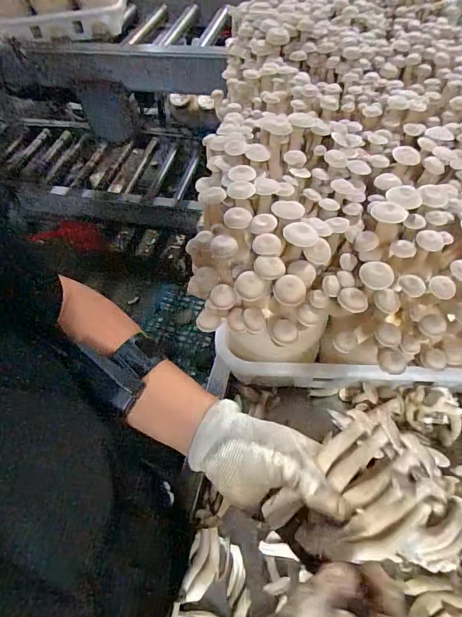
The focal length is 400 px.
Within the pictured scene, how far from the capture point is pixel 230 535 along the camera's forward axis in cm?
51.5

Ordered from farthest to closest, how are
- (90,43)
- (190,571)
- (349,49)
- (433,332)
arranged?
(90,43)
(349,49)
(190,571)
(433,332)

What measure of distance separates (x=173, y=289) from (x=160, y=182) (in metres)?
1.082

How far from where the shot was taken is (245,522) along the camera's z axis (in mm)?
517

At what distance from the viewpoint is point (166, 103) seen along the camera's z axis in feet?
6.651

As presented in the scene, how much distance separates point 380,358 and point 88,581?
1.185ft

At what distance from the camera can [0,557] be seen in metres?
0.387

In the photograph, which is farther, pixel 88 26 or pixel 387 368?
pixel 88 26

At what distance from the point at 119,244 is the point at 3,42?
2.992 feet

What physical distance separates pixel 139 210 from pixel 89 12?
78.2 centimetres

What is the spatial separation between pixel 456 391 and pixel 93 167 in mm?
2190

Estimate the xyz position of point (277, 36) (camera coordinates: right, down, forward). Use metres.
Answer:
(0.080, -0.466, 0.669)

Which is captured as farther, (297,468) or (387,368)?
(387,368)

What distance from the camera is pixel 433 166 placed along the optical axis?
0.471 metres

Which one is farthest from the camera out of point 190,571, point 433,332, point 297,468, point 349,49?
point 349,49

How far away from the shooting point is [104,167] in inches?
88.07

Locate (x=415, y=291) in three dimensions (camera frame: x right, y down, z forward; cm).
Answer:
(17.0, -1.7, 37.6)

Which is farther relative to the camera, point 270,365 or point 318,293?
point 270,365

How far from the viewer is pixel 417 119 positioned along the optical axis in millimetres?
561

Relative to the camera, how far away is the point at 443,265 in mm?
427

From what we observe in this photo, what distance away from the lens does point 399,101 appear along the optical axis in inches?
21.64

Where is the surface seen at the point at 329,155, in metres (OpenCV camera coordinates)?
(0.115, -0.181, 0.468)

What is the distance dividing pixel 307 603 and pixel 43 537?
0.286 metres
